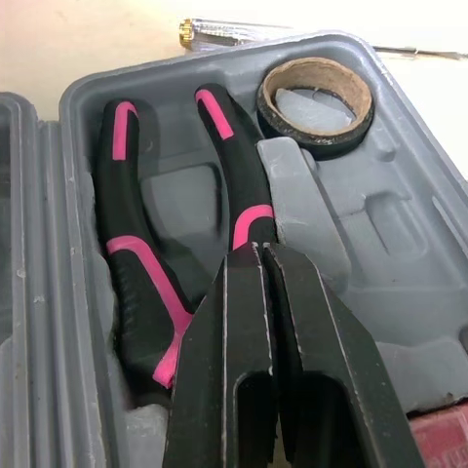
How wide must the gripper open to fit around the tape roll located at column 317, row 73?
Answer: about 4cm
